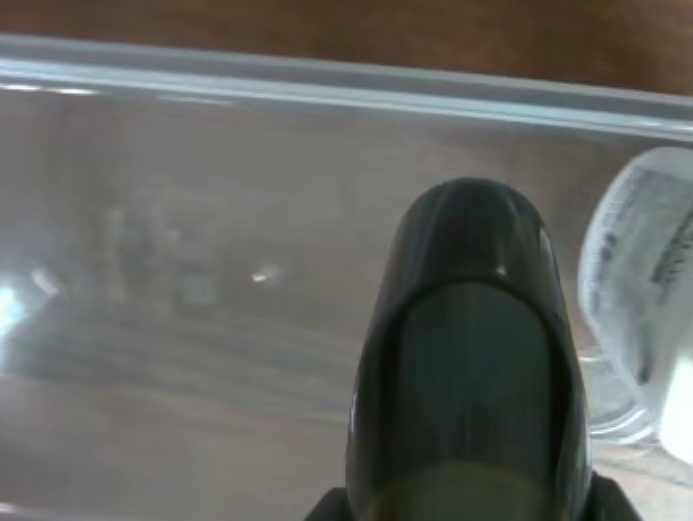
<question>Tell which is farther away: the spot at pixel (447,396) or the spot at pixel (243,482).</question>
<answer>the spot at pixel (243,482)</answer>
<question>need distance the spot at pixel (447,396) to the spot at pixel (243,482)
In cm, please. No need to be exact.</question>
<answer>20 cm</answer>
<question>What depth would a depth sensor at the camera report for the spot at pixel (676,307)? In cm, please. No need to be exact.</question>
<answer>12 cm</answer>
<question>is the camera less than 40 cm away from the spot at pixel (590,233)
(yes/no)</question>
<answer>yes</answer>
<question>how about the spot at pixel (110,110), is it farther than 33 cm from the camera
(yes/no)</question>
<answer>no</answer>
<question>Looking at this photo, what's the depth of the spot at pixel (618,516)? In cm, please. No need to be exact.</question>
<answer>8 cm</answer>
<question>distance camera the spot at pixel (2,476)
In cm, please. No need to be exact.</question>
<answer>28 cm</answer>
